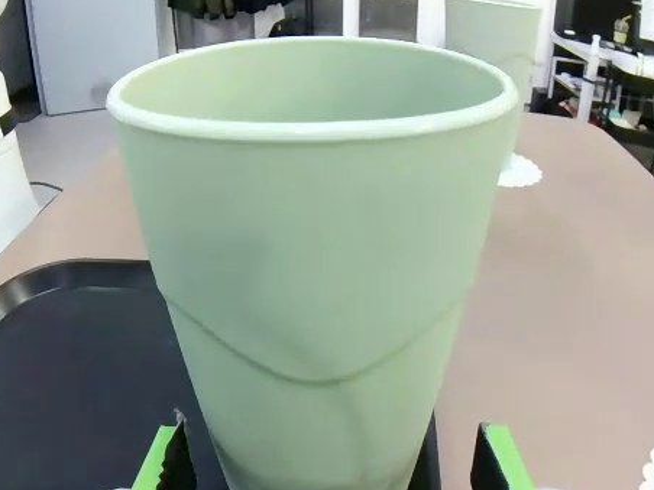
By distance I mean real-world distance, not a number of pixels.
Pixel (251, 295) lies at a distance from pixel (184, 388) of about 173 mm.
Pixel (32, 366) lies at roughly 248 mm from the camera.
Comparing pixel (385, 298) and pixel (184, 388), the smaller distance from the camera belongs to pixel (385, 298).
The estimated depth of pixel (78, 320) from the camera is 282 mm.
Pixel (334, 104) has a depth from the camera of 147 mm.
The segment joining pixel (78, 320) and pixel (32, 366) has a length of 43 mm.
Between pixel (251, 295) and pixel (83, 152), the nearer to the camera turns out to be pixel (251, 295).
A straight line from pixel (385, 298) to pixel (334, 104) would be 75 mm long.
